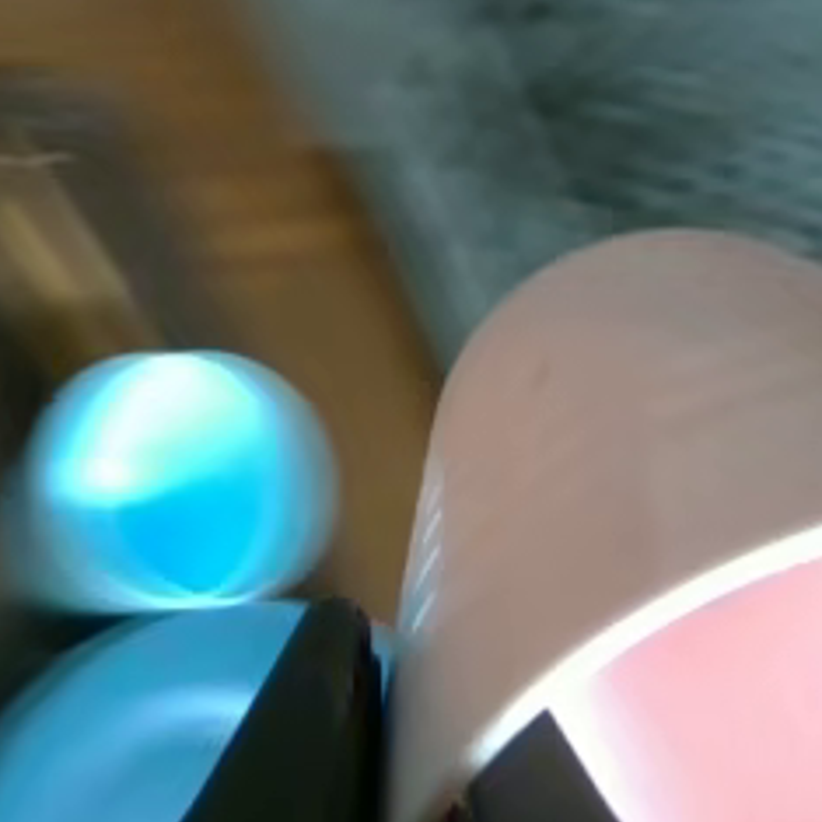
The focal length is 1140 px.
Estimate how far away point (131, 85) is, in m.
0.49
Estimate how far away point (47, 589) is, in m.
0.38
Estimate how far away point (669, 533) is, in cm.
6.4
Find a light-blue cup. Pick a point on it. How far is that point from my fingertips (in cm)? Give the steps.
Where the fingertips would meet: pixel (385, 652), depth: about 9.5 cm
Light-blue cup: pixel (166, 508), depth: about 35.3 cm
Forward = object depth - fingertip depth = 35.3 - 9.5 = 25.8 cm
Right of the fingertips: about -7.1 cm
Down from the fingertips: about 4.7 cm
Distance = sqrt(forward^2 + right^2 + down^2) = sqrt(25.8^2 + (-7.1)^2 + 4.7^2) = 27.2 cm
